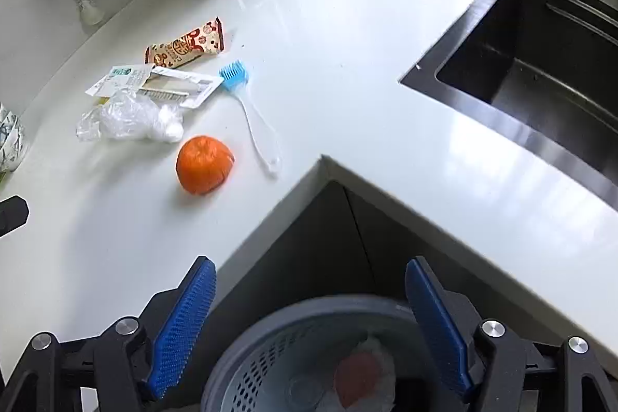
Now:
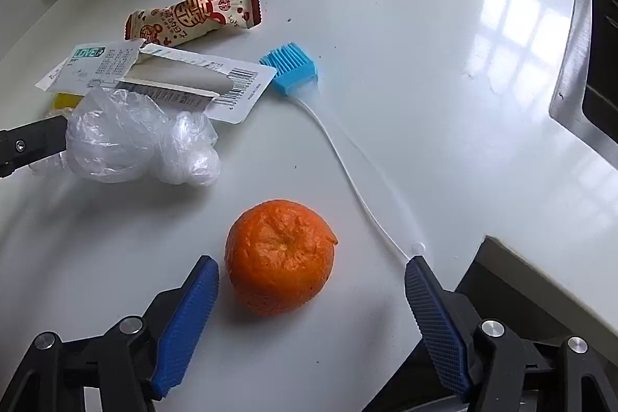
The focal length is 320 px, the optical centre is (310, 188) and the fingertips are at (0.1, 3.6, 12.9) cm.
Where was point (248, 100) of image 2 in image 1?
[204, 95]
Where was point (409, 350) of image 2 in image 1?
[265, 213]
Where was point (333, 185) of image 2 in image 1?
[242, 136]
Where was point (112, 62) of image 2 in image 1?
[135, 78]
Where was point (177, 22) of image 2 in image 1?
[175, 52]
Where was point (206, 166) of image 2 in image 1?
[175, 131]
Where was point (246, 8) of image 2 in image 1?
[216, 40]
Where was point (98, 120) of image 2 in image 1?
[120, 107]
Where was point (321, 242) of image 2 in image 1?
[217, 151]
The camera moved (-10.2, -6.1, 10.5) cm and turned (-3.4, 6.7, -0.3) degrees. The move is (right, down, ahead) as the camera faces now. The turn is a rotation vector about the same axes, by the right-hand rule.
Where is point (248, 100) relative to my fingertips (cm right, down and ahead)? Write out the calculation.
Match in image 1: (204, 95)
Lens distortion: too large to triangulate
Depth: about 17.0 cm
Right of the camera: about -3.4 cm
Down from the camera: about -4.9 cm
From the fingertips = (right, down, depth) - fingertips = (-3.4, -4.9, 17.0) - (0.1, 3.6, 12.9) = (-3.5, -8.5, 4.1) cm
If I closed now, would that point be between the fingertips? no
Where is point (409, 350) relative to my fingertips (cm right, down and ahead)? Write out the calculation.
Match in image 1: (265, 213)
Lens distortion: too large to triangulate
Depth: about 11.9 cm
Right of the camera: about 4.2 cm
Down from the camera: about 6.9 cm
From the fingertips = (right, down, depth) - fingertips = (4.2, 6.9, 11.9) - (0.1, 3.6, 12.9) = (4.1, 3.3, -1.0) cm
If I closed now, would that point be between the fingertips? no
